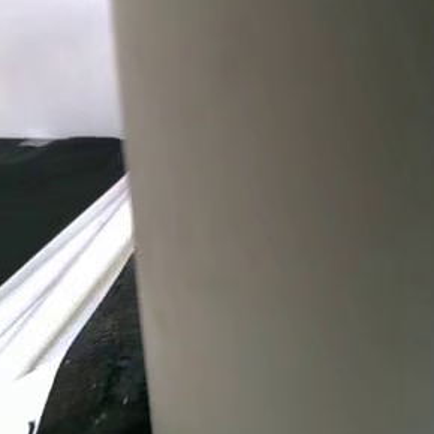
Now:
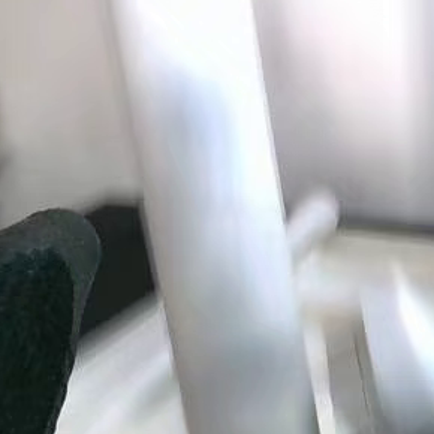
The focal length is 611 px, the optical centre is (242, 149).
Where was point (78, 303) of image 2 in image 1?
on the gripper
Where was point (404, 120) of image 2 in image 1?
hidden
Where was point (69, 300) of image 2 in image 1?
on the gripper
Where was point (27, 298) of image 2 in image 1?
on the gripper
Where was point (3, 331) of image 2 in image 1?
on the gripper
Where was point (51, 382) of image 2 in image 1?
on the gripper
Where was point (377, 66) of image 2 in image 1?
out of view
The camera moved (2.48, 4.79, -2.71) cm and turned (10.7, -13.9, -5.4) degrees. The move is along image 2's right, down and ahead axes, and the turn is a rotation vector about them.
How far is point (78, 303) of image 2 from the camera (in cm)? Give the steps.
Match in image 1: it moves with the camera, so can't triangulate
Estimated depth ≈ 9.1 cm
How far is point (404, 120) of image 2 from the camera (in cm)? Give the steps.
Match in image 1: hidden, so can't triangulate
Estimated depth ≈ 77.6 cm
